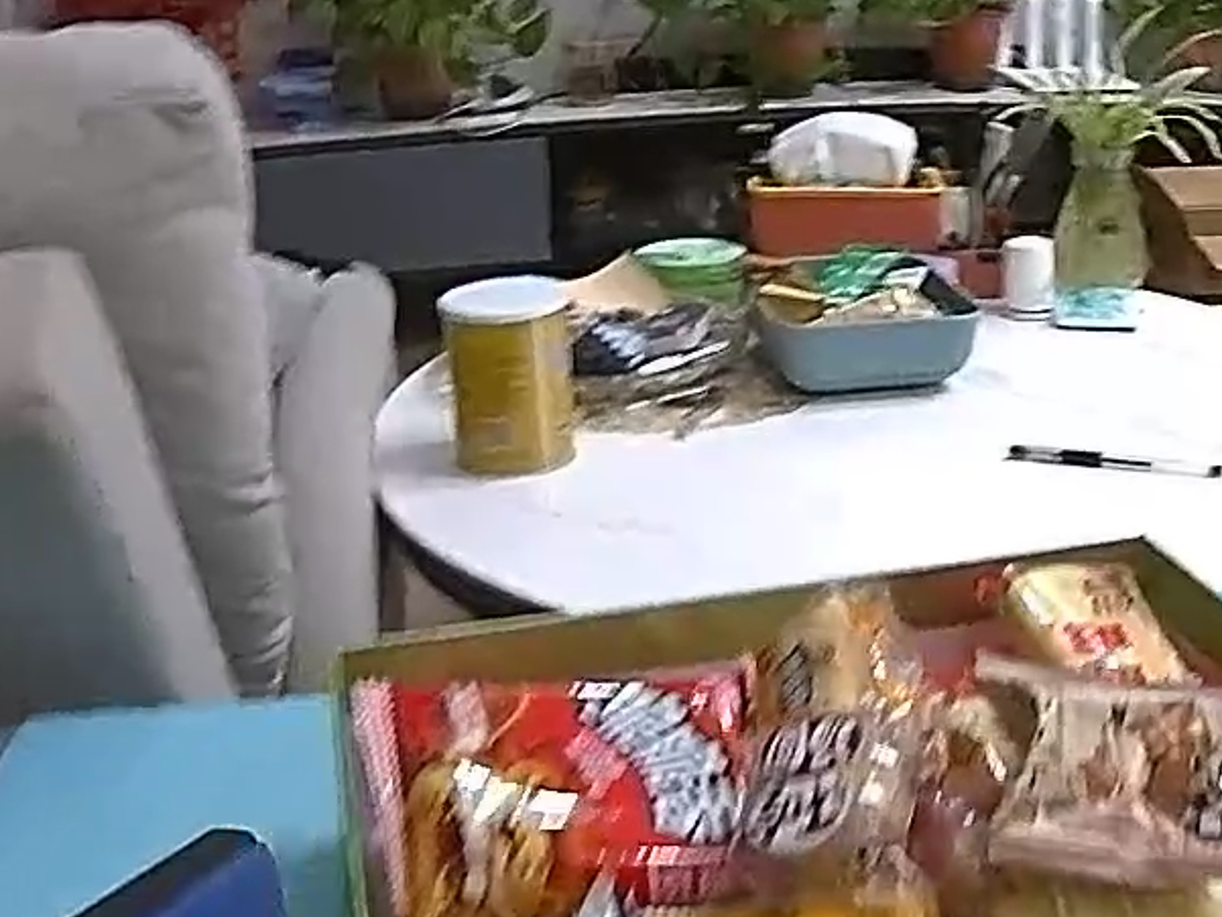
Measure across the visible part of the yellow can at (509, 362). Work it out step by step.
Actual size ≈ 13.1 cm
Edge pixels: (502, 277), (519, 475)
Apparent size = √((519 − 502)² + (475 − 277)²) = 199 px
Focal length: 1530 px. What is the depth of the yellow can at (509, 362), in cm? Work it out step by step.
Depth = focal length × actual size ÷ apparent size = 1530 × 13.1 ÷ 199 = 100.7 cm
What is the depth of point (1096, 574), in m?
0.47
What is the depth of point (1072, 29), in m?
2.56
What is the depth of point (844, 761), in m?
0.36
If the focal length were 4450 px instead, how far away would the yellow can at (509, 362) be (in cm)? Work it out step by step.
Depth = focal length × actual size ÷ apparent size = 4450 × 13.1 ÷ 199 = 292.9 cm
